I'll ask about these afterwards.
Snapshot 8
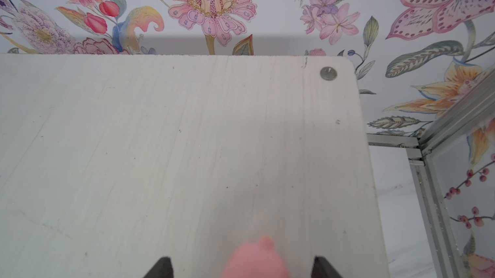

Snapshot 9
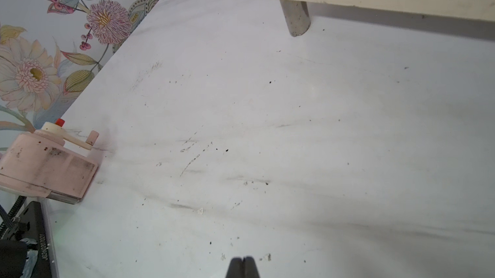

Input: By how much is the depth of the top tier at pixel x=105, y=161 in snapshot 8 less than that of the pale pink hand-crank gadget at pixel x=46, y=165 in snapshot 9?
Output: 4.5 in
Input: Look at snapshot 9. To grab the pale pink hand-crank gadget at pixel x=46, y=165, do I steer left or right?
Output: left
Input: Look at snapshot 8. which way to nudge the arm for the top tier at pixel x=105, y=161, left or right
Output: left
